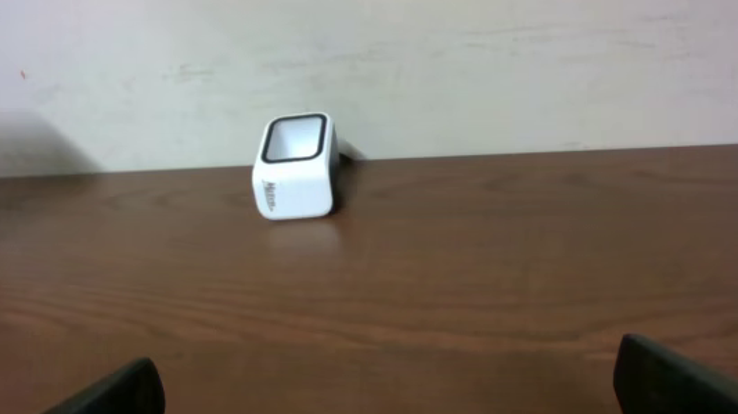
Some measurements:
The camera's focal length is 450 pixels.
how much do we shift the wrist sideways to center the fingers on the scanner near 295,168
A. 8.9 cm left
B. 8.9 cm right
A.
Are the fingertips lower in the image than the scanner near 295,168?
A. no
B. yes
B.
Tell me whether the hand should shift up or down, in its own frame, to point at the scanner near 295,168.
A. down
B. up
A.
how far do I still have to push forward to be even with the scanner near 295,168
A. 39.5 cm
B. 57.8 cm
A.
